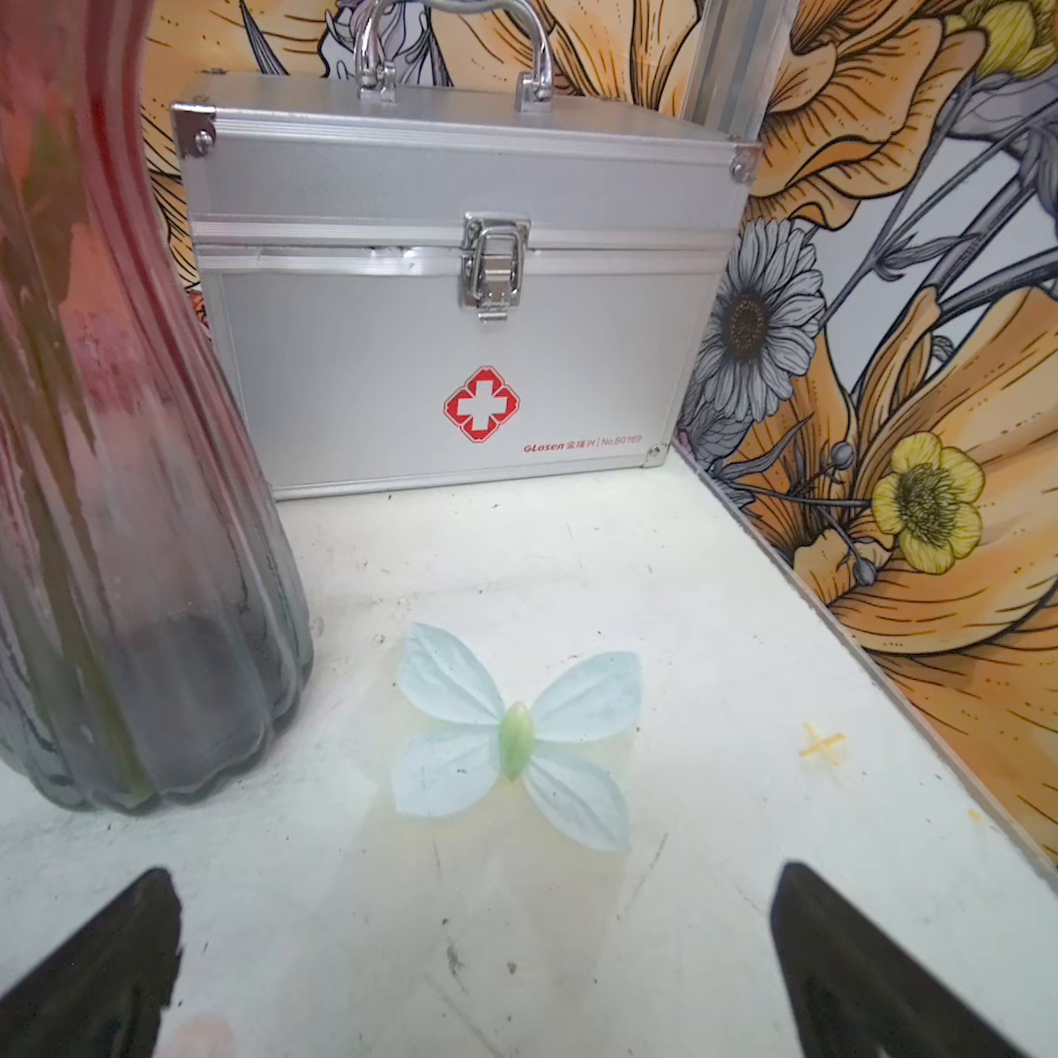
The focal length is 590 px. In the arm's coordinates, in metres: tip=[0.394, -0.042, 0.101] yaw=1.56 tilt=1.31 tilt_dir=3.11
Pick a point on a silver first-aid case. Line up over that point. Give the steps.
Silver first-aid case: at (462, 255)
Going straight down, the gripper lands at: (452, 1046)
Offset right in the image ≈ -0.008 m
Offset up in the image ≈ 0.244 m
Image right, in the arm's axes = (cos(yaw), sin(yaw)) = (cos(1.56), sin(1.56)) = (0.011, 1.000)
Image up, in the arm's axes = (-sin(yaw), cos(yaw)) = (-1.000, 0.011)
Move = offset right × image right + offset up × image up = -0.008 × (0.011, 1.000) + 0.244 × (-1.000, 0.011) = (-0.244, -0.005) m
New position = tip + move = (0.394, -0.042) + (-0.244, -0.005) = (0.150, -0.047) m
Distance to move = √((-0.244)² + (-0.005)²) = 0.244 m
Lined up before the move (within 0.02 m)? 0.244 ≥ 0.02, so no
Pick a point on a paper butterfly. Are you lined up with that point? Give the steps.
Paper butterfly: at (497, 740)
Going straight down, the gripper lands at: (452, 1046)
Offset right in the image ≈ 0.015 m
Offset up in the image ≈ 0.089 m
Image right, in the arm's axes = (cos(yaw), sin(yaw)) = (cos(1.56), sin(1.56)) = (0.011, 1.000)
Image up, in the arm's axes = (-sin(yaw), cos(yaw)) = (-1.000, 0.011)
Move = offset right × image right + offset up × image up = 0.015 × (0.011, 1.000) + 0.089 × (-1.000, 0.011) = (-0.089, 0.016) m
New position = tip + move = (0.394, -0.042) + (-0.089, 0.016) = (0.305, -0.026) m
Distance to move = √((-0.089)² + 0.016²) = 0.090 m
Lined up (within 0.02 m)? 0.090 ≥ 0.02, so no
